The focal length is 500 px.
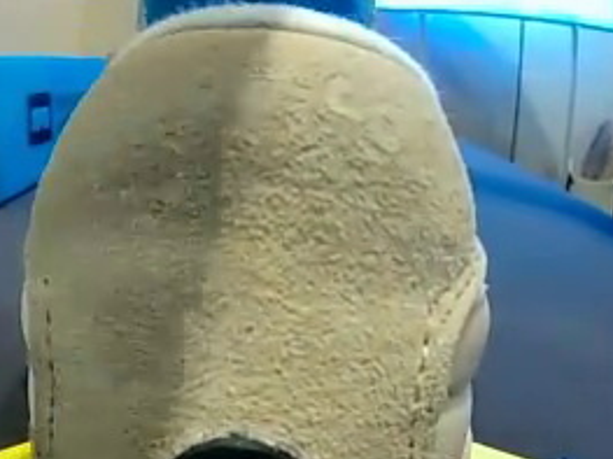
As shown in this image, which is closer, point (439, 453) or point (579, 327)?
point (439, 453)

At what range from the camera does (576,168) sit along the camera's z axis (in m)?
1.89

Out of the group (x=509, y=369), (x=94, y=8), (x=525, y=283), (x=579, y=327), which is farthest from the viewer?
(x=94, y=8)

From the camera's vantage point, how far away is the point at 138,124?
7.2 cm

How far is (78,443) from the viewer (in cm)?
6.7

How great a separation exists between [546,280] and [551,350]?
9.7 centimetres

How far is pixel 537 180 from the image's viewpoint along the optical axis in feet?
2.13

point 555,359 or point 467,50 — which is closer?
point 555,359

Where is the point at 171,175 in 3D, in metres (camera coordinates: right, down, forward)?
(-0.020, -0.008, 0.072)

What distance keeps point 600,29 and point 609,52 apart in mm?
421

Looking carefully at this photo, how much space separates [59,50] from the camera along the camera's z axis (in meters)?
2.37

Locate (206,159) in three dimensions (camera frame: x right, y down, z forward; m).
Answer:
(-0.015, -0.010, 0.072)

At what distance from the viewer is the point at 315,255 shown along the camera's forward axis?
0.236 feet

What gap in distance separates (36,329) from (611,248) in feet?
1.47

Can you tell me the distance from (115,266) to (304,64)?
43mm

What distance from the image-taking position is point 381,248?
74 mm

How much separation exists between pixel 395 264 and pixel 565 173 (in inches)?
87.15

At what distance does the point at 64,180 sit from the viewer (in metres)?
0.07

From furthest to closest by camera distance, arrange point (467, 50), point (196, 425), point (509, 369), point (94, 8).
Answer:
point (94, 8) → point (467, 50) → point (509, 369) → point (196, 425)

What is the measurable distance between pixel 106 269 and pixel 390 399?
1.88 inches

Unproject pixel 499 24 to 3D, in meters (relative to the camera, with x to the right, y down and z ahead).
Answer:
(0.896, -0.929, 1.990)

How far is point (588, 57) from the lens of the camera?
1820 millimetres

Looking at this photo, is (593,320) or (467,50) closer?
(593,320)
